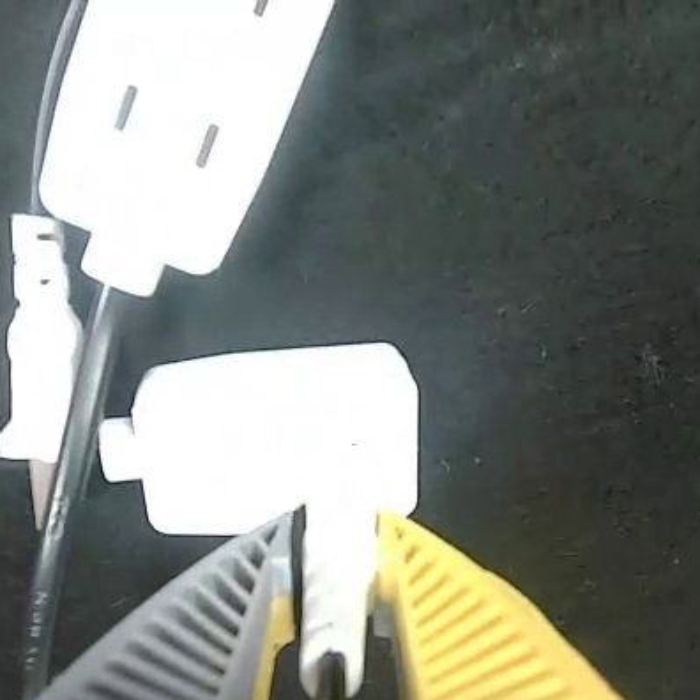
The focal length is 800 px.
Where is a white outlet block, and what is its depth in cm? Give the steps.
Pixel: (276, 433)
Endpoints: (102, 458), (418, 423)
Size in the image = √((418 − 102)² + (458 − 423)²) = 318 px
Real size ≈ 5.6 cm
Depth = focal length × real size ÷ size in the image = 800 × 5.6 ÷ 318 = 14.1 cm
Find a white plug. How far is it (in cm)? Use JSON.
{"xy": [333, 593], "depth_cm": 11.5}
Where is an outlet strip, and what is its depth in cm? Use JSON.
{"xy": [175, 105], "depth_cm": 11.2}
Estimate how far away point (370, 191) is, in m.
0.14
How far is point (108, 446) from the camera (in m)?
0.14
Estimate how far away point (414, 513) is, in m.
0.17
